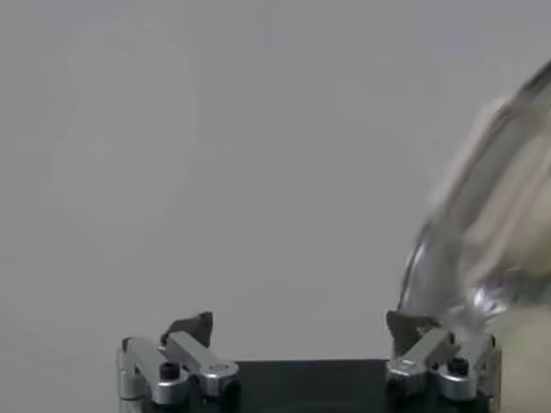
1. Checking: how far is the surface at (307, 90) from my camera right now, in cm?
Roughly 55 centimetres.
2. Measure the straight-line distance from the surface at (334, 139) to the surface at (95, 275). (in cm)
Just about 36 centimetres.
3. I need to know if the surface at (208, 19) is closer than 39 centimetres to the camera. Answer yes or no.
no
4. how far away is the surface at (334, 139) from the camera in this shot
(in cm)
Close to 55 centimetres.
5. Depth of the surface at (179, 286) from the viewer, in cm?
57 centimetres, roughly.
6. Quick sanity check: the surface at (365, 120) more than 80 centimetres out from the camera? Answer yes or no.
no
